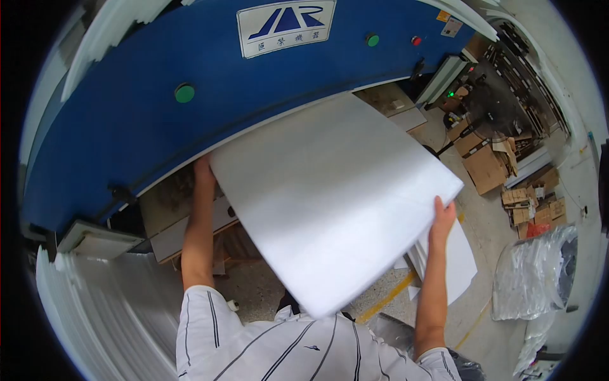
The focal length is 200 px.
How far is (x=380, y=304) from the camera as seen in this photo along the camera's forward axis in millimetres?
1420

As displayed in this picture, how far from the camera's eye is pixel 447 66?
0.675 m

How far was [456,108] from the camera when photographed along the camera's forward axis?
85.70 inches

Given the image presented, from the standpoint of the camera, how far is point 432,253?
39.3 cm

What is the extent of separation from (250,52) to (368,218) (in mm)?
436

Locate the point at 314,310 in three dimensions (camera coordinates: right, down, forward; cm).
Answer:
(-0.5, 27.3, 37.5)

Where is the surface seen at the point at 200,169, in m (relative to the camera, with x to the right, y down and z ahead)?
(-0.329, -0.053, 0.478)

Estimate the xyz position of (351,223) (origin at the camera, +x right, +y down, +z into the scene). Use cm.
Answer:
(7.8, 8.0, 43.0)

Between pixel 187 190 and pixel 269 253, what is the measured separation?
0.446 metres

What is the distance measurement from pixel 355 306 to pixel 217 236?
3.985 ft

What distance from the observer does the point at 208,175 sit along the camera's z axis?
48.0 centimetres

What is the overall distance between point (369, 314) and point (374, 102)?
1.611m

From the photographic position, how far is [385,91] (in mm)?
844

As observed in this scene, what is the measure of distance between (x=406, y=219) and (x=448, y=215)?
116 mm

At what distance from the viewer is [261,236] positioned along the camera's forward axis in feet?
1.400

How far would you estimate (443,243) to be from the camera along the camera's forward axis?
38.6cm

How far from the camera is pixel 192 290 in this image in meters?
0.285

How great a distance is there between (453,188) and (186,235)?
2.281ft
